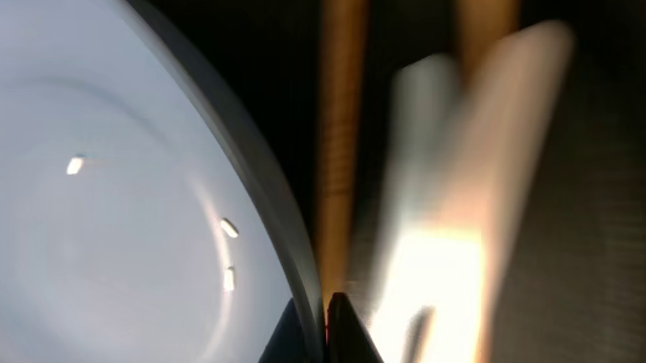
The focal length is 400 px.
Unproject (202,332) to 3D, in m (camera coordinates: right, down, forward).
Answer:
(-0.039, 0.050, 0.131)

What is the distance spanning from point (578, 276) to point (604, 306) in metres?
0.014

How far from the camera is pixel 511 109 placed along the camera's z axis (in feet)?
0.385

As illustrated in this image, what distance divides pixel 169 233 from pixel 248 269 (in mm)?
28

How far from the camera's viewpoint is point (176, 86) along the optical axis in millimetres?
112

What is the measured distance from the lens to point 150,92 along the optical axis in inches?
4.49

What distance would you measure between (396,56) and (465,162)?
1.51 inches

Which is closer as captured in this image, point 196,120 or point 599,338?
point 196,120

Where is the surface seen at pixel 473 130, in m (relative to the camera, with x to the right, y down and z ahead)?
(0.044, -0.015, 0.119)

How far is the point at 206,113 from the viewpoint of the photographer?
0.113m

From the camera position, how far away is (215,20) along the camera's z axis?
125 mm

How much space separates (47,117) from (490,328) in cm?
16.1

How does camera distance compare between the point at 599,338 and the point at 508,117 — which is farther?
the point at 599,338

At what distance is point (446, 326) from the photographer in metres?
0.134

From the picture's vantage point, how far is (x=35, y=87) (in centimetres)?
11.9

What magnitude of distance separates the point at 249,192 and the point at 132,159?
0.126ft

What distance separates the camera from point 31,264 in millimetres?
135

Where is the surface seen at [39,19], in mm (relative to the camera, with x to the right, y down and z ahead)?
(-79, -45, 111)

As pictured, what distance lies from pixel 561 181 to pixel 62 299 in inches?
6.68

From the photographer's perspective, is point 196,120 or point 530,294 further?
point 530,294

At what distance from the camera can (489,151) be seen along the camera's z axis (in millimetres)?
120
